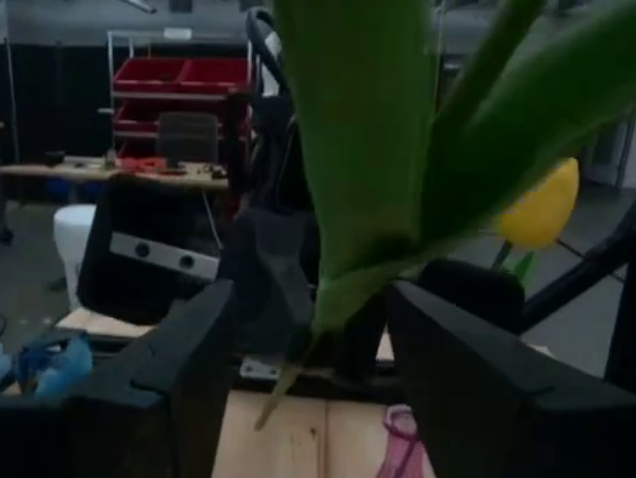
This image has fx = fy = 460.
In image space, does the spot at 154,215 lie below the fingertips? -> No.
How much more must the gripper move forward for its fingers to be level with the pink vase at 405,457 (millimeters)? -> 128mm.
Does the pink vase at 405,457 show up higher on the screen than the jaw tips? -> No.
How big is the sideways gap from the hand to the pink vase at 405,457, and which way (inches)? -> 2.8in right.
